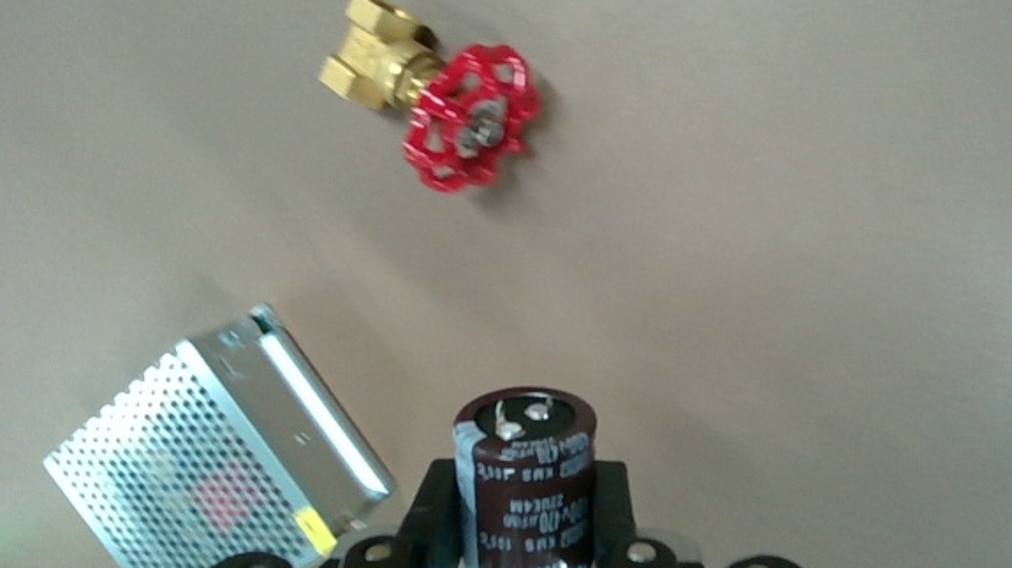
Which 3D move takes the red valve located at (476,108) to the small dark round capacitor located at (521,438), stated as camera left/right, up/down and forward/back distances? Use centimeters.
1.9 cm to the right, 8.3 cm down, 6.9 cm back.
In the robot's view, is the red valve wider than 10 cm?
No.
